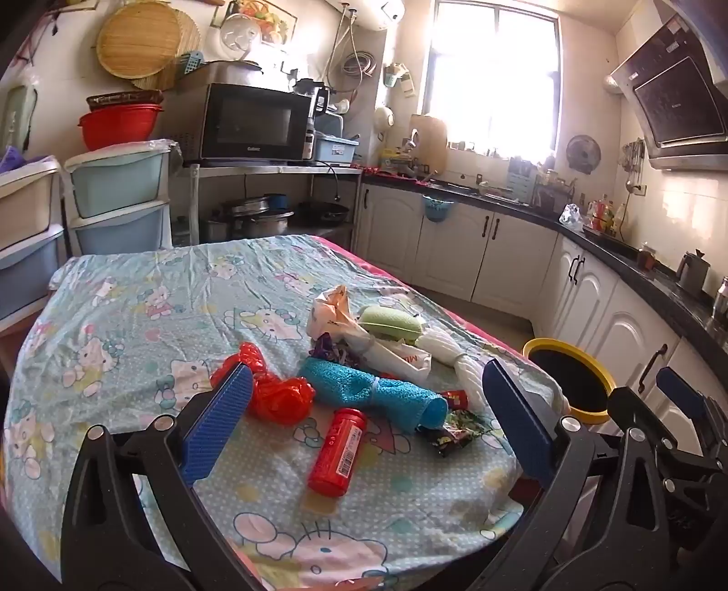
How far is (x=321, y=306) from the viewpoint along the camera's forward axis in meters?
0.32

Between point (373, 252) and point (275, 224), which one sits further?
point (373, 252)

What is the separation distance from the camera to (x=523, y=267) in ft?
4.82

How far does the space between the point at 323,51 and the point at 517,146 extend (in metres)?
1.57

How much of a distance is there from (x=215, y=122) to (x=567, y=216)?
5.884 feet

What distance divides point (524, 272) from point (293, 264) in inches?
55.09

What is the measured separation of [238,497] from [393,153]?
7.172ft

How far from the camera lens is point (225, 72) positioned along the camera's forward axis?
2.031ft

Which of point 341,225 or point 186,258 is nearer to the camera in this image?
point 186,258

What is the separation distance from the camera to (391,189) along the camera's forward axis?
1636 millimetres

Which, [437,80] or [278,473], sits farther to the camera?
[437,80]

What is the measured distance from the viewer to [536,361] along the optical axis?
1.827ft

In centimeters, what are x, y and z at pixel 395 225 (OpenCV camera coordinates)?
(19.6, -39.8, 171.3)

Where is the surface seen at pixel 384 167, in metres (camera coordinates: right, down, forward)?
(0.160, -0.954, 2.039)

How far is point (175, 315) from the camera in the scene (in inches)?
15.09

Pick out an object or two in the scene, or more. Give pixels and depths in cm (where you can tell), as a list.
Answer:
- table (113, 295)
- red tube (337, 450): 21.5 cm
- trash (327, 348): 31.4 cm

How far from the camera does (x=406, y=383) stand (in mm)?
281

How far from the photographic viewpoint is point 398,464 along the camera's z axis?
23.2 cm
